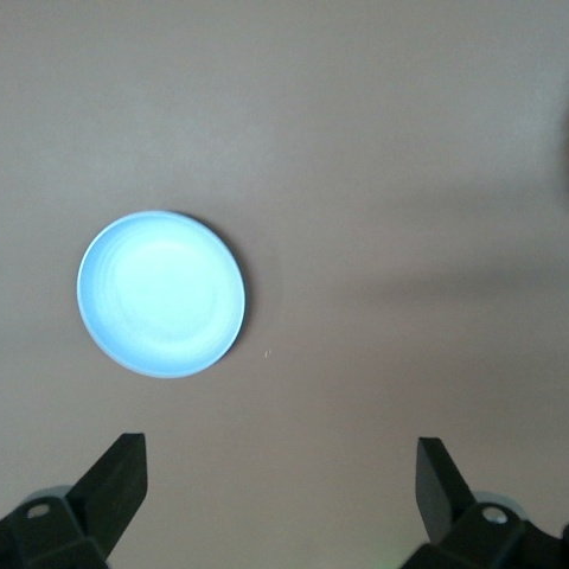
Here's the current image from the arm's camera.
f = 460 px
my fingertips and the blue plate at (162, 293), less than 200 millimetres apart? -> No
